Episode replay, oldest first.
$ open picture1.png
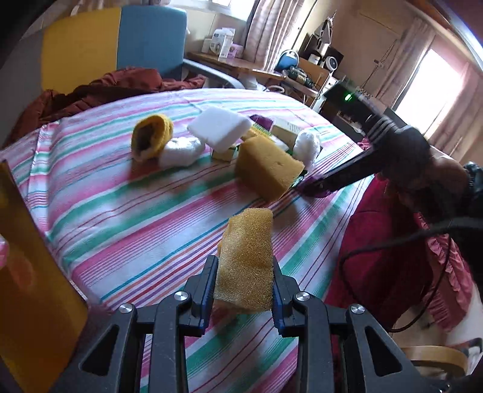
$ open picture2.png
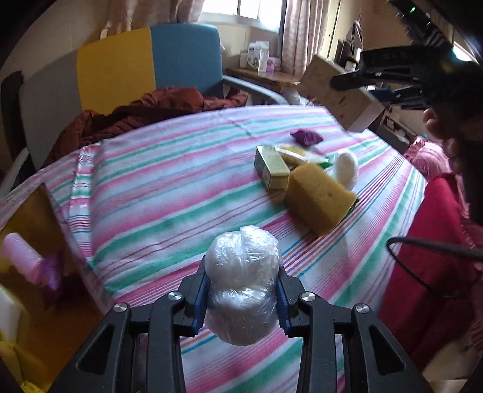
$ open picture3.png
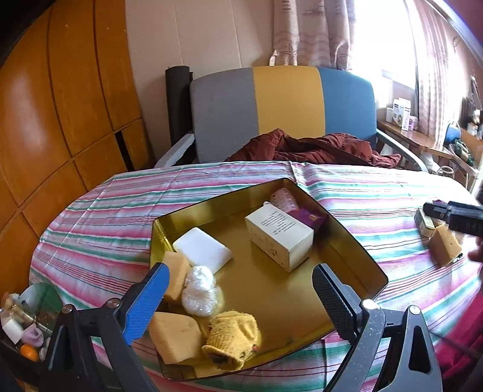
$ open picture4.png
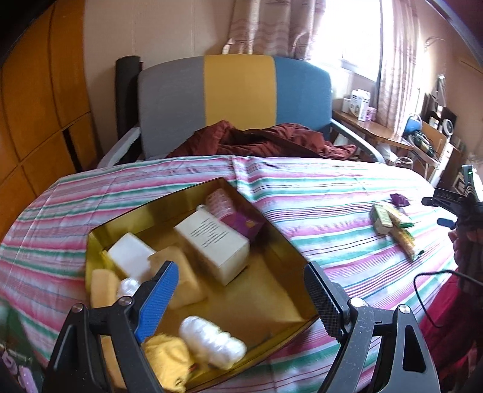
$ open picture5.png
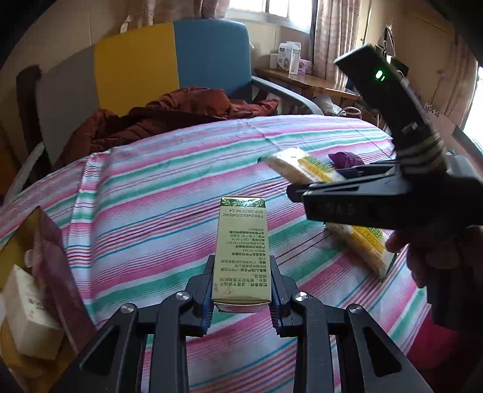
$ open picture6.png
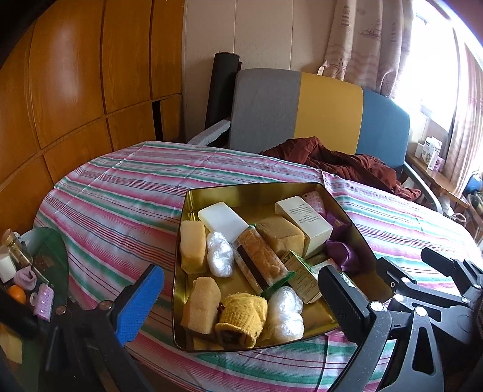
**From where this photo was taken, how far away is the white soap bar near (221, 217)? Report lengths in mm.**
Approximately 328 mm

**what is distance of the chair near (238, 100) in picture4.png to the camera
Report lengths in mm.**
Approximately 850 mm

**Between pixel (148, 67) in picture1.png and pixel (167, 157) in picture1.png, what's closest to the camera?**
Pixel (167, 157) in picture1.png

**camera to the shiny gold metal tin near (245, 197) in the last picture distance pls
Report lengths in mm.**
Approximately 372 mm

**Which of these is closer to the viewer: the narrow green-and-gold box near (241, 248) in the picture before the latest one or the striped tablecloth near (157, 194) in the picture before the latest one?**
The narrow green-and-gold box

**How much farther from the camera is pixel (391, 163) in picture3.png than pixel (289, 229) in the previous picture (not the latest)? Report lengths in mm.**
345 mm

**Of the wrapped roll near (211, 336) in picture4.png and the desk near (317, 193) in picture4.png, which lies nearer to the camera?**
The wrapped roll

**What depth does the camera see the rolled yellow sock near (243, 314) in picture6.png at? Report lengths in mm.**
Approximately 153 mm

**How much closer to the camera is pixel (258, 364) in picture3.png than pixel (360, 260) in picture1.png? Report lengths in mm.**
53 mm

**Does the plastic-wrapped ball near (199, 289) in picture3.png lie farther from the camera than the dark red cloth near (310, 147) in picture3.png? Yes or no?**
No

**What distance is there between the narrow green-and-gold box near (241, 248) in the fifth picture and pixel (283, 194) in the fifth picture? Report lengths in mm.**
Approximately 159 mm

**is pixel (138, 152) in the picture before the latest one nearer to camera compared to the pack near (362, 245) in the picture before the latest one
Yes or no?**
No

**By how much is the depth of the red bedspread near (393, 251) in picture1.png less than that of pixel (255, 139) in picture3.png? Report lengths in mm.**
521 mm

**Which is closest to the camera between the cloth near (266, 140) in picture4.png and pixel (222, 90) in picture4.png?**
The cloth near (266, 140) in picture4.png

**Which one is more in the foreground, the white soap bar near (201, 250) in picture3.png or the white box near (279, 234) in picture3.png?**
The white box

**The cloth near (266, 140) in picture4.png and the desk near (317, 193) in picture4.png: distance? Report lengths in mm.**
Approximately 304 mm

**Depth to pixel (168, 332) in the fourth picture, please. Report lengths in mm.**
Approximately 189 mm

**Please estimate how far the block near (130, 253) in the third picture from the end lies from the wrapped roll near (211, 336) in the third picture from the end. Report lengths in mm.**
Approximately 186 mm

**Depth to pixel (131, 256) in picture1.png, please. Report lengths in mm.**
Approximately 143 mm

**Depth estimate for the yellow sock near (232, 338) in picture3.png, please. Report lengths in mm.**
Approximately 139 mm

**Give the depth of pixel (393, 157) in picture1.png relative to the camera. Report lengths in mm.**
Approximately 126 mm

